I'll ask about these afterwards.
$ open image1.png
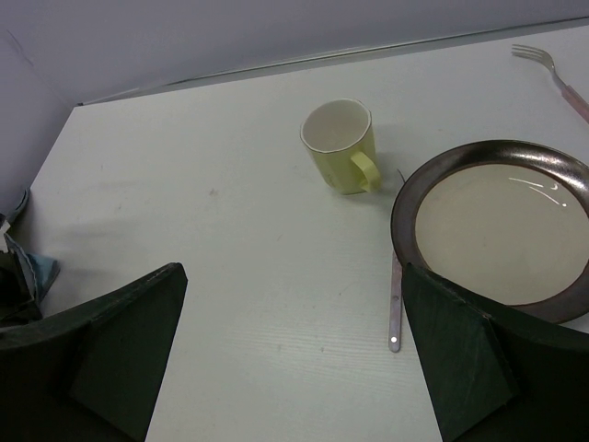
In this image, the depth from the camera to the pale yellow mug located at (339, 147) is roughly 419 mm.
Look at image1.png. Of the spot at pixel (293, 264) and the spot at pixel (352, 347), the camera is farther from the spot at pixel (293, 264).
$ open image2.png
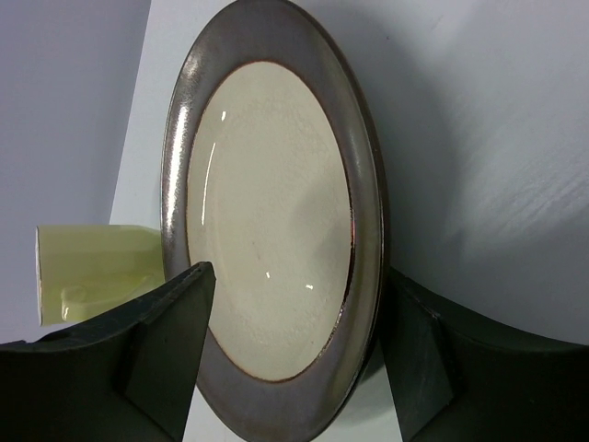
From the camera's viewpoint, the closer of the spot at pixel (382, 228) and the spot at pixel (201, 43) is the spot at pixel (382, 228).
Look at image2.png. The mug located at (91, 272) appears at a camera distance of 284 mm.
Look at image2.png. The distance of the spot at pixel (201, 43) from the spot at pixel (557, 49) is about 179 mm.
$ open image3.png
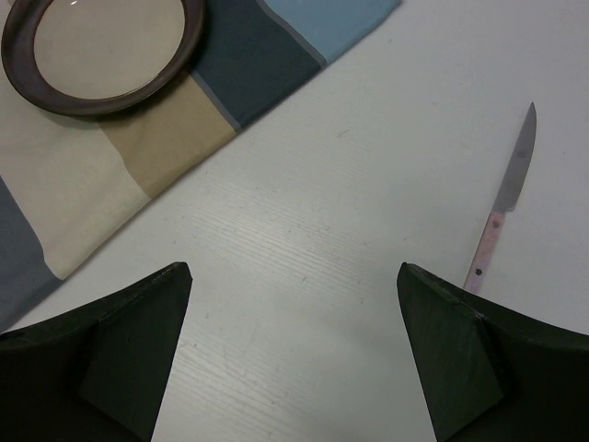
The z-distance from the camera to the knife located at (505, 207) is 323 mm.
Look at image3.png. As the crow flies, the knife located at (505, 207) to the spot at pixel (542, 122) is 94 mm.
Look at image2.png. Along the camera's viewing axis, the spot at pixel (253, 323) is 217 mm out.
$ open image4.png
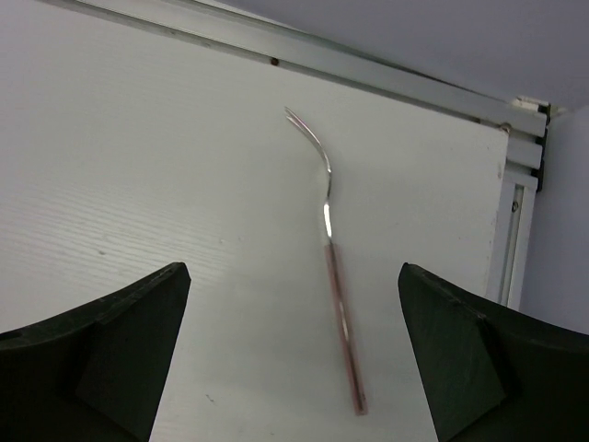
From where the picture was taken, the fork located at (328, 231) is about 259 mm away.
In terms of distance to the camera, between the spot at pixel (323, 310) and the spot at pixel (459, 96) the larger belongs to the spot at pixel (459, 96).
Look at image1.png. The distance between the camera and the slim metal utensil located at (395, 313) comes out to 400 mm.
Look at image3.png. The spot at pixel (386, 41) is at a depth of 374 mm.
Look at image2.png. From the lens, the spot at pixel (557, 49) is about 101 mm away.
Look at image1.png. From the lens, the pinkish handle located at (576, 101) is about 446 mm away.
